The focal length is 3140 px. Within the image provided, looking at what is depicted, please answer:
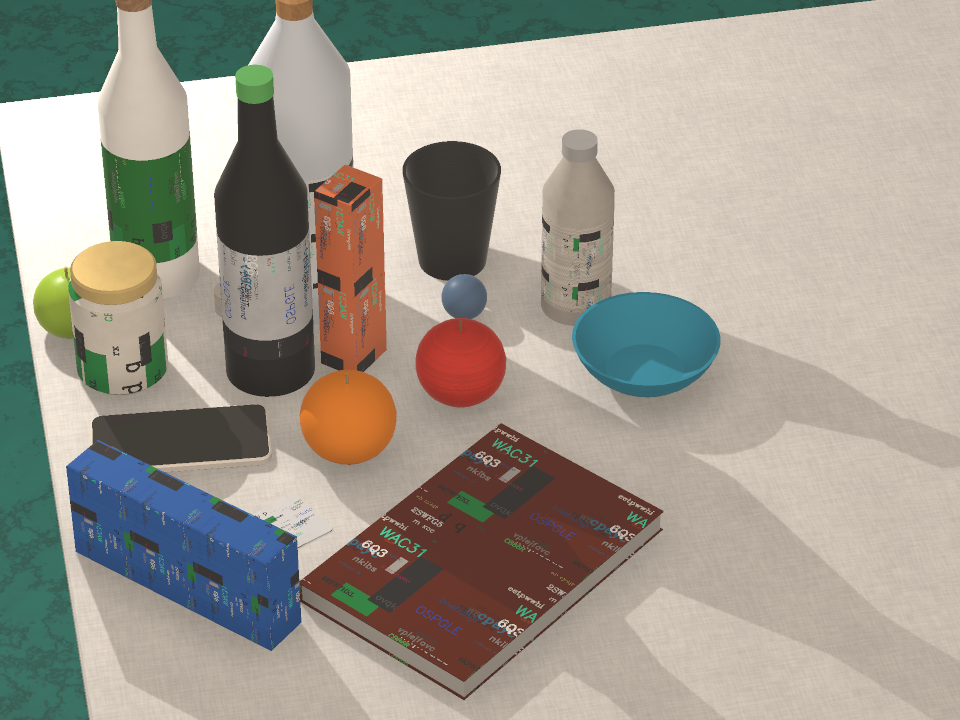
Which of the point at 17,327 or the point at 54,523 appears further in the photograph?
the point at 17,327

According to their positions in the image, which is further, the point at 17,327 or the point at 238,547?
the point at 17,327

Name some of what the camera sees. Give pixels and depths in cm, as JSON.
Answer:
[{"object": "book", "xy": [481, 559], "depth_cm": 246.6}, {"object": "bowl", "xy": [646, 343], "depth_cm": 269.8}]

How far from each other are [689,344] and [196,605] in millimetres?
509

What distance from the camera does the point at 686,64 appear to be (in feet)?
9.96

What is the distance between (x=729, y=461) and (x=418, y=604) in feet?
1.04

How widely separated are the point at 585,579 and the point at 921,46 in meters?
0.84

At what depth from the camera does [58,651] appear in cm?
339.8

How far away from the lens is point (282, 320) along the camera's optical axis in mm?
2602

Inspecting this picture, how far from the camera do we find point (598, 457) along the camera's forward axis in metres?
2.59

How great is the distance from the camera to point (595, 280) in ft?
8.85

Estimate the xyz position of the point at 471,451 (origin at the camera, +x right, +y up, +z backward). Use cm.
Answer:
(-0.7, -7.5, -256.5)

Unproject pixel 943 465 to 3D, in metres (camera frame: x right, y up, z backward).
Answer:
(0.381, -0.087, -2.582)

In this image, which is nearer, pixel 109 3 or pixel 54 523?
pixel 54 523

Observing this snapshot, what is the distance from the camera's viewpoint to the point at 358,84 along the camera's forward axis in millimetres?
3009

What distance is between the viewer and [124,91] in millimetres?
2629

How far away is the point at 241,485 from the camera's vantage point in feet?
8.41

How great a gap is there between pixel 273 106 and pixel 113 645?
1.463 ft
